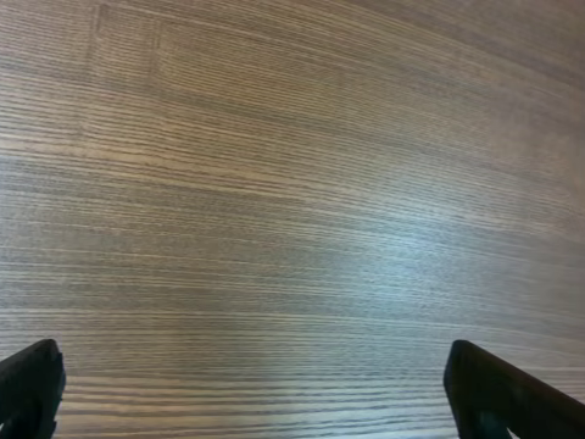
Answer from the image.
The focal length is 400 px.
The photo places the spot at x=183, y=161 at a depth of 0.248 metres.
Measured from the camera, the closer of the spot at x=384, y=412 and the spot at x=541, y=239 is the spot at x=384, y=412.
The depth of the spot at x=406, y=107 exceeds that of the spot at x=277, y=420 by 0.049 metres.
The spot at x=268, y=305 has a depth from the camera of 0.271 metres.
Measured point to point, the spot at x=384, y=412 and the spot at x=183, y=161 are 0.240 metres apart.
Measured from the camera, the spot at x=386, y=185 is 0.312 metres away.
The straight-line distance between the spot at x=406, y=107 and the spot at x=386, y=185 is 0.066 metres.
